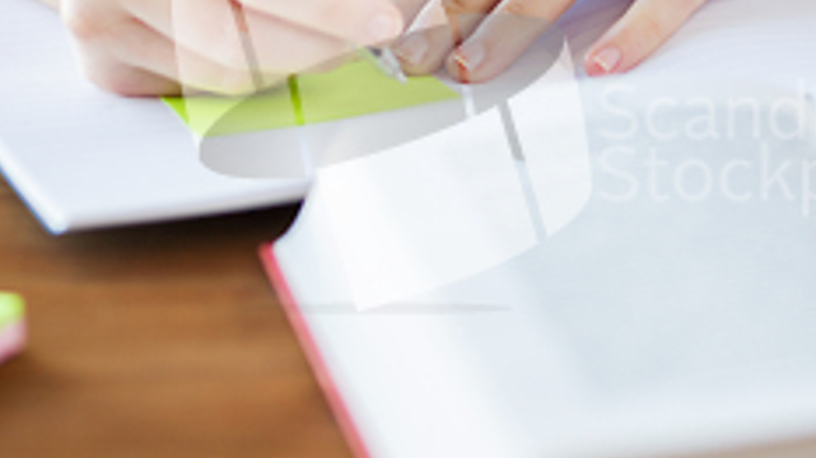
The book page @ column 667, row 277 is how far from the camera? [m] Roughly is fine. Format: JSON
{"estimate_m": 0.40}
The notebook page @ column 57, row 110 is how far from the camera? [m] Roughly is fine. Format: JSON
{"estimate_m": 0.49}
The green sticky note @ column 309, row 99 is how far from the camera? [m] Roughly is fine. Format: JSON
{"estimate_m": 0.49}
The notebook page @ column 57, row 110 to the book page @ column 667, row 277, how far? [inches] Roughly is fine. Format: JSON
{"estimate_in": 7}
